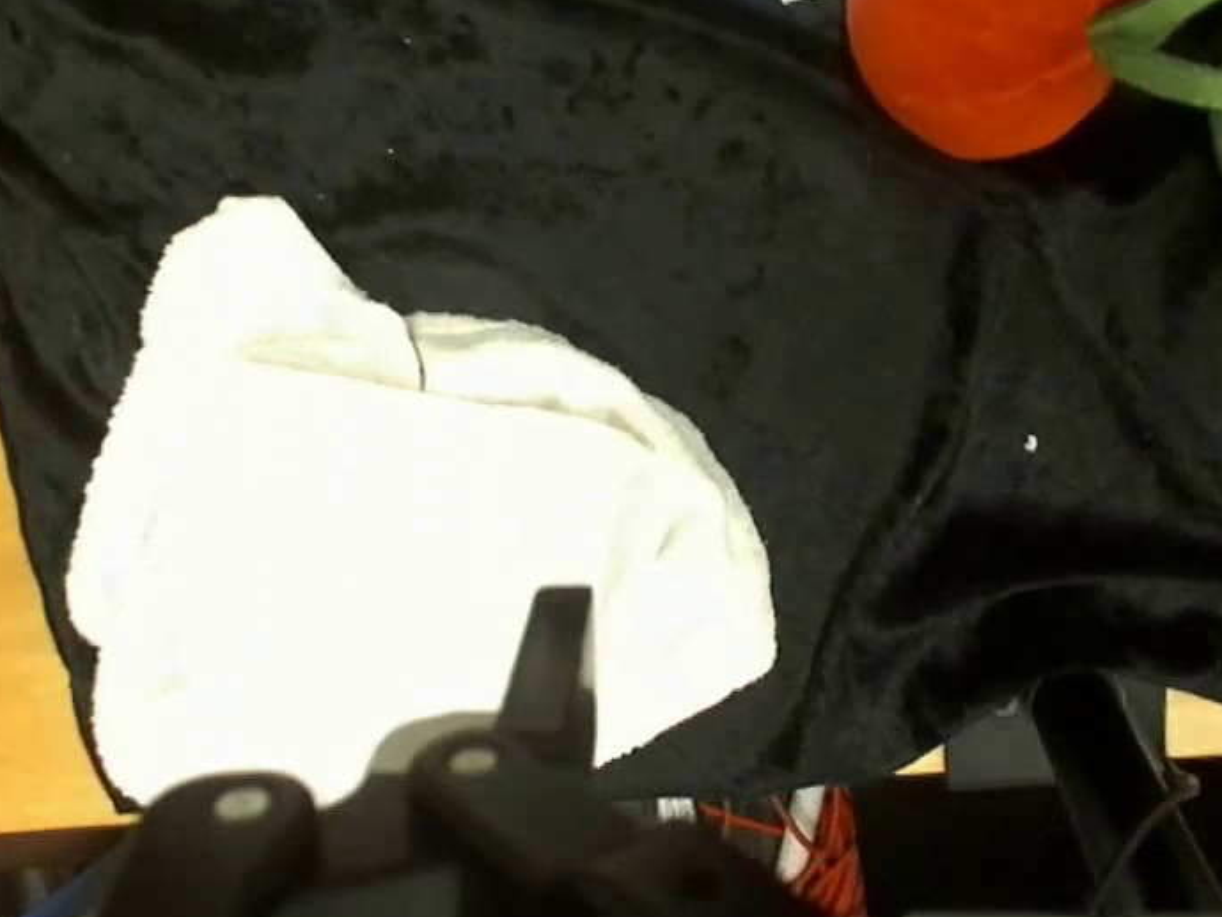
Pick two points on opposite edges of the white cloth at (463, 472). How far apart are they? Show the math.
Physical size ≈ 20.5 cm
Opposite edges: (78, 529), (701, 438)
Size in the image = √((701 − 78)² + (529 − 438)²) = 630 px
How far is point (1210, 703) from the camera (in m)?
0.44
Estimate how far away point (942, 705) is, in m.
0.45
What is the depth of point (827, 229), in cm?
41.0
